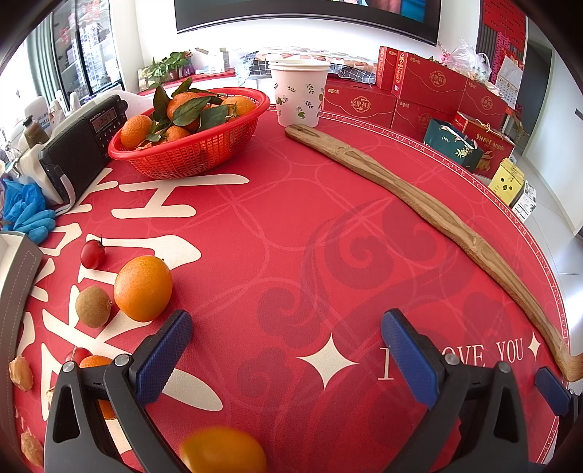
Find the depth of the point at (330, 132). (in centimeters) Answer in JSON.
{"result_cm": 23.6}
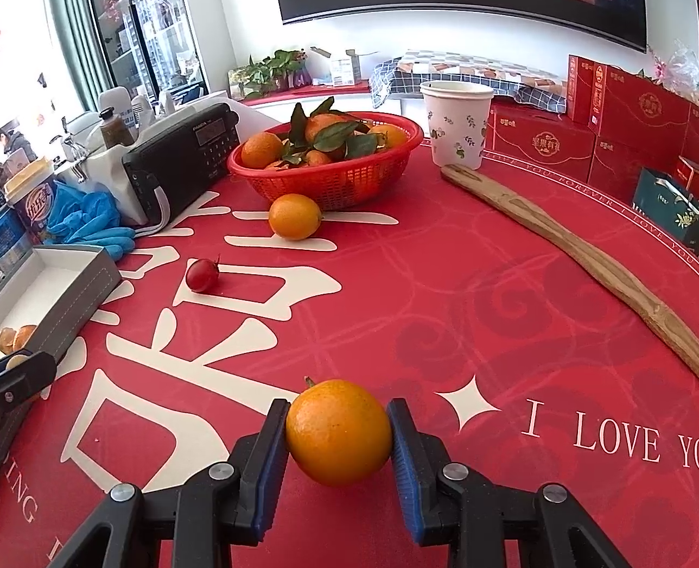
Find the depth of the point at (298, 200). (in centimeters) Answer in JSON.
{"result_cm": 22.3}
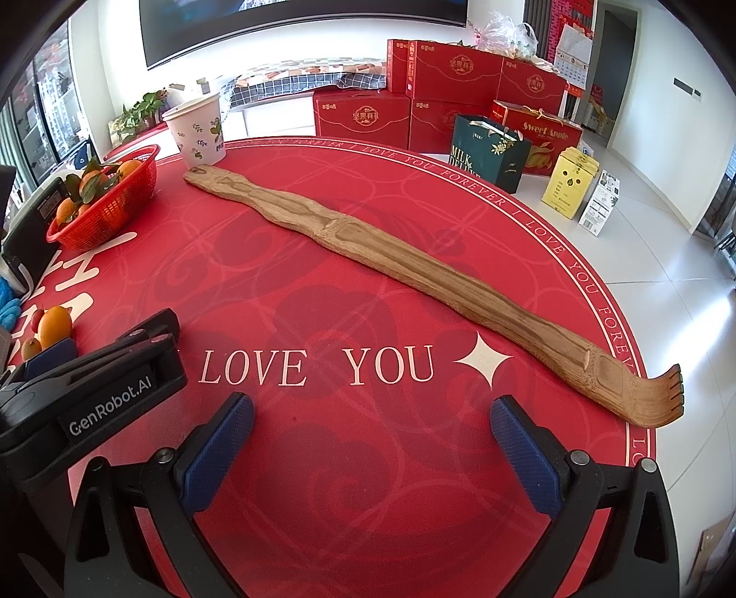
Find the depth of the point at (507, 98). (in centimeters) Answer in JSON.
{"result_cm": 88.8}
